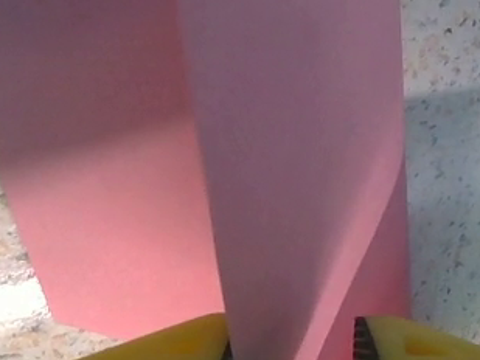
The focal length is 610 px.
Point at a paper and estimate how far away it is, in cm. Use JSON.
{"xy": [135, 128], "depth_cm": 12.3}
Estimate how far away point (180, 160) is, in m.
0.13
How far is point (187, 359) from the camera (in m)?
0.07
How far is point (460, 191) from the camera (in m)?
0.18
